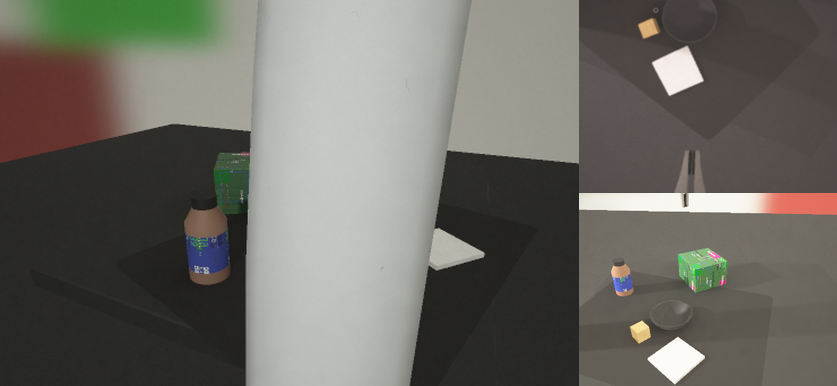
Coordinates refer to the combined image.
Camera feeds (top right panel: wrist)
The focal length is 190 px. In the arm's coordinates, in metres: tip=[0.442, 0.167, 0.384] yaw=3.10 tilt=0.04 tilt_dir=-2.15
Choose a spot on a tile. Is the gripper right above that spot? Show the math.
Tile: at (678, 70)
Going straight down, the gripper lands at: (695, 61)
Error right in the image ≈ -0.038 m
Error up in the image ≈ -0.017 m
Image right, in the arm's axes = (cos(yaw), sin(yaw)) = (cos(3.10), sin(3.10)) = (-0.999, 0.042)
Image up, in the arm's axes = (-sin(yaw), cos(yaw)) = (-0.042, -0.999)
Move = error right × image right + error up × image up = -0.038 × (-0.999, 0.042) + (-0.017) × (-0.042, -0.999) = (0.039, 0.015) m
Goal = tip + move = (0.442, 0.167) + (0.039, 0.015) = (0.481, 0.182) m
Distance to move = √(0.039² + 0.015²) = 0.042 m
Lined up (within 0.02 m)? 0.042 ≥ 0.02, so no
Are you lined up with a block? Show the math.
Block: at (649, 28)
Going straight down, the gripper lands at: (695, 61)
Error right in the image ≈ -0.088 m
Error up in the image ≈ 0.078 m
Image right, in the arm's axes = (cos(yaw), sin(yaw)) = (cos(3.10), sin(3.10)) = (-0.999, 0.042)
Image up, in the arm's axes = (-sin(yaw), cos(yaw)) = (-0.042, -0.999)
Move = error right × image right + error up × image up = -0.088 × (-0.999, 0.042) + 0.078 × (-0.042, -0.999) = (0.085, -0.082) m
Goal = tip + move = (0.442, 0.167) + (0.085, -0.082) = (0.527, 0.085) m
Distance to move = √(0.085² + (-0.082)²) = 0.118 m
Lined up (within 0.02 m)? 0.118 ≥ 0.02, so no
